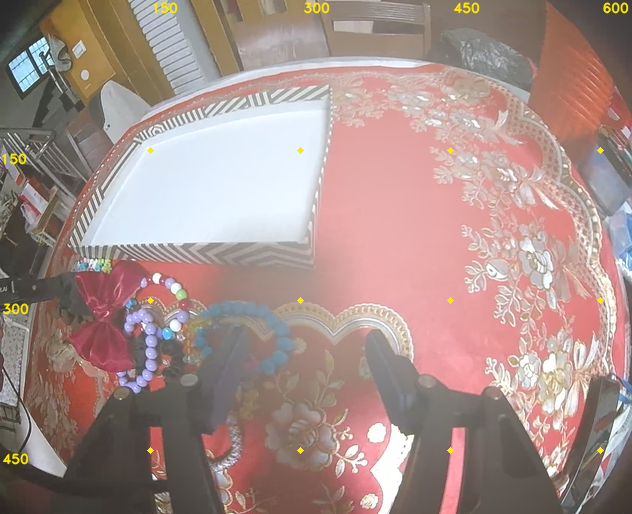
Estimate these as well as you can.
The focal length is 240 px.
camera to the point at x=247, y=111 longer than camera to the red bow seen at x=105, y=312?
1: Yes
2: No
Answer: 1
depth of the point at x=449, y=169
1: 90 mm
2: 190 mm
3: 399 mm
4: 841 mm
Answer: 2
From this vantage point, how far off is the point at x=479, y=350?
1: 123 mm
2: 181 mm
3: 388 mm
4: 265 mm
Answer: 1
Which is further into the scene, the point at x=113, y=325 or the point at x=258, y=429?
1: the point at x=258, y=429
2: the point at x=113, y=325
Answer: 2
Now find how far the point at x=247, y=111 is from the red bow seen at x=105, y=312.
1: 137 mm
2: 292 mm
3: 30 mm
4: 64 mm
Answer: 2
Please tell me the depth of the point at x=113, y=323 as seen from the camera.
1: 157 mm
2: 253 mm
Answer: 1
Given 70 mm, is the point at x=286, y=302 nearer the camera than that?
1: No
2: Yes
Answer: 1
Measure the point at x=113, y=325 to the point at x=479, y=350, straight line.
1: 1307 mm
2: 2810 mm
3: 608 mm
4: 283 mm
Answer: 4
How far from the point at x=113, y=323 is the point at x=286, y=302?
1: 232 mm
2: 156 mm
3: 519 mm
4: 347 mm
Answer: 2
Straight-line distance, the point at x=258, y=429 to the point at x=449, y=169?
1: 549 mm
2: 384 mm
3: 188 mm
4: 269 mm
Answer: 4
